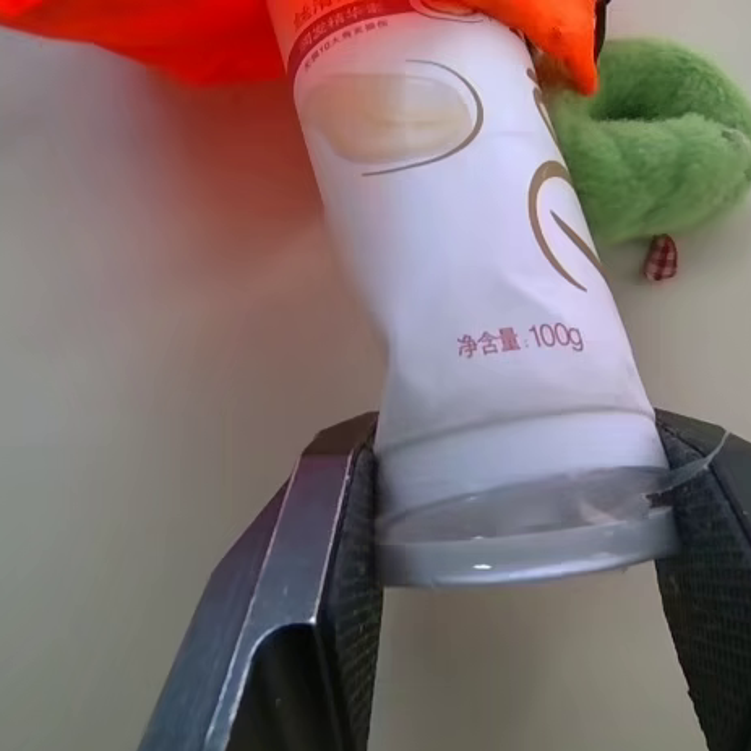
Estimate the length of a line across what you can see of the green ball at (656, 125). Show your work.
Physical size ~ 4.5 cm
Opposite edges: (624, 41), (694, 226)
Size in pixels = sqrt((694 - 624)**2 + (226 - 41)**2) = 198 px
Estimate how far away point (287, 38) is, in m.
0.12
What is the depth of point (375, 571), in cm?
7.5
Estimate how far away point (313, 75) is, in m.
0.10
